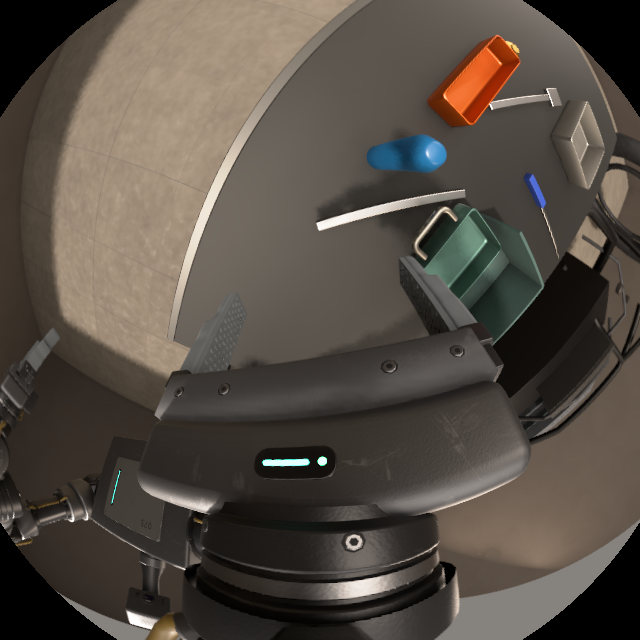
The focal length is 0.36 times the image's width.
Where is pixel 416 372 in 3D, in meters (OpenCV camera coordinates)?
(0.025, 0.014, 0.055)

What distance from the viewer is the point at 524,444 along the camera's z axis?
0.030m

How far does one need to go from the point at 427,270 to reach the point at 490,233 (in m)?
0.123

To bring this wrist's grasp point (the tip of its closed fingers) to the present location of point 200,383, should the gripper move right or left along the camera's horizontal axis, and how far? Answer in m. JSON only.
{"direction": "left", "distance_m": 0.040}

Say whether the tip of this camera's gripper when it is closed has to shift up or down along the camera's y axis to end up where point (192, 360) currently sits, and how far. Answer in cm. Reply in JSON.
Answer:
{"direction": "down", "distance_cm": 4.3}

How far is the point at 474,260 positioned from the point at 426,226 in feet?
0.456

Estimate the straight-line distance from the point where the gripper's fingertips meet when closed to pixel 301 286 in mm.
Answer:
215

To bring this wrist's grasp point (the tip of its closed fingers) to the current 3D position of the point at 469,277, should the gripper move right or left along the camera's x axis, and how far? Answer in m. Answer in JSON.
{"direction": "right", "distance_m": 0.248}

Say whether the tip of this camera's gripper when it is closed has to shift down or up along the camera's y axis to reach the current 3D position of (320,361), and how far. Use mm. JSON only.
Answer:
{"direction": "down", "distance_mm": 35}

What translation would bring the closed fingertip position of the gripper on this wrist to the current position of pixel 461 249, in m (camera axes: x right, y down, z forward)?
(0.231, -0.092, 0.158)

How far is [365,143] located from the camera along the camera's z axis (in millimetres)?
235

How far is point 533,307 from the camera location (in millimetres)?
895

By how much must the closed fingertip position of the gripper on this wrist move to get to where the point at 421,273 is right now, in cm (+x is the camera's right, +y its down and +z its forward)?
(5.8, -0.3, -3.5)

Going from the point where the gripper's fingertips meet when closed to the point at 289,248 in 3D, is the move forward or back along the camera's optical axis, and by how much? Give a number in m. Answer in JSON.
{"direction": "forward", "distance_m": 0.171}

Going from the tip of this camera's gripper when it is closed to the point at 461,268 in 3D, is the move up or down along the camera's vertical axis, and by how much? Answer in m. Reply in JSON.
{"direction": "up", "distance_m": 0.065}

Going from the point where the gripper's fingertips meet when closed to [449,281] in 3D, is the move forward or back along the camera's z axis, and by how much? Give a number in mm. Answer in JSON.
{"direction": "forward", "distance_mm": 194}

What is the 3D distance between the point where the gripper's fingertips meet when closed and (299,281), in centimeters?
21.1

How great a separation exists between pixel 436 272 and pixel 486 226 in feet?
0.375

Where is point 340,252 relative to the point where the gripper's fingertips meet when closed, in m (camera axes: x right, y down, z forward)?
(0.032, -0.079, 0.181)

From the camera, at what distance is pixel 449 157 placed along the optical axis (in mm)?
241
